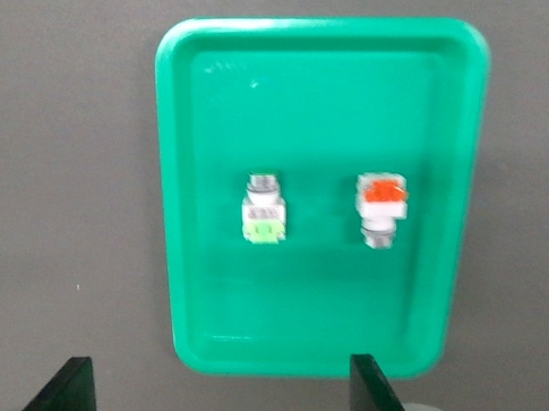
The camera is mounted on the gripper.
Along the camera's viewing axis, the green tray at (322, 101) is 38.0 cm out.
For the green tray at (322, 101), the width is 26.1 cm.
